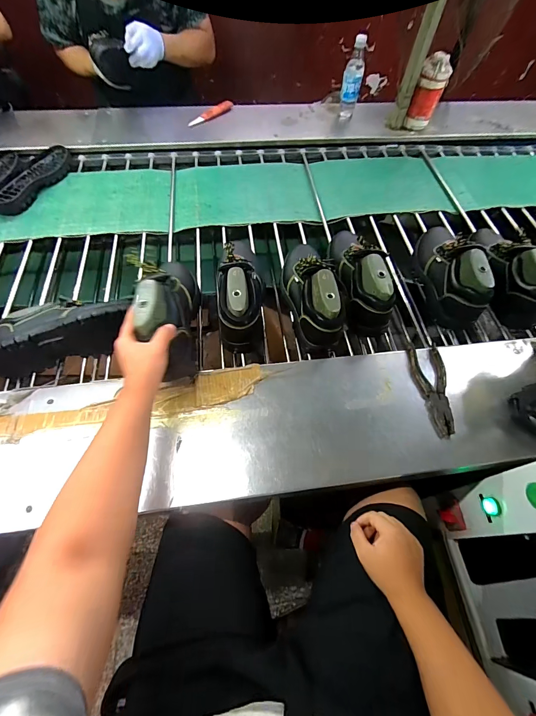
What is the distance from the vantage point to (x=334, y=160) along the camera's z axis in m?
1.148

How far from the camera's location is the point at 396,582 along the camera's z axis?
0.439m

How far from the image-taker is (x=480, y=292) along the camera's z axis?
0.685m

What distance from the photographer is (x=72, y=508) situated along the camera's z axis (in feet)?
1.190

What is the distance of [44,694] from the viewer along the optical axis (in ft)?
0.685

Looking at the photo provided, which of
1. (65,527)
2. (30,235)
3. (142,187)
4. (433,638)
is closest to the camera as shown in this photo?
(65,527)

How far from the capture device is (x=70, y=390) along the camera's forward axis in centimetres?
62.5

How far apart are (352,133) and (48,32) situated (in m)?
1.238

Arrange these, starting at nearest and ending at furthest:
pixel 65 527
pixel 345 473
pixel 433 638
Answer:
pixel 65 527, pixel 433 638, pixel 345 473

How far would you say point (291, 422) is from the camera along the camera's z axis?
0.602 m

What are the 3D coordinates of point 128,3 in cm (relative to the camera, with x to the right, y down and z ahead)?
(-50.2, -127.1, 119.0)

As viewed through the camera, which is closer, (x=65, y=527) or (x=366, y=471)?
(x=65, y=527)

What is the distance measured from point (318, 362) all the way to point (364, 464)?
0.204 meters

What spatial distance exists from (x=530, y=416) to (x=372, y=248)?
0.442 m

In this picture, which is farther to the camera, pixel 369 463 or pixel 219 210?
pixel 219 210

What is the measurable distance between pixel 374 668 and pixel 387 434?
1.061 ft

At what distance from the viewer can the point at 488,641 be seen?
2.181 ft

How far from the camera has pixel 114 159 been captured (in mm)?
1101

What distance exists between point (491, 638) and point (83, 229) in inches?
53.49

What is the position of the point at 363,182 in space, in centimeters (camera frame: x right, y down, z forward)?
(32.2, -58.9, 111.5)

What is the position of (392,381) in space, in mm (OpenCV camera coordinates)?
(248, 47, 656)

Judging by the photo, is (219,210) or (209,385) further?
(219,210)

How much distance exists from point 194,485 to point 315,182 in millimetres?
1013
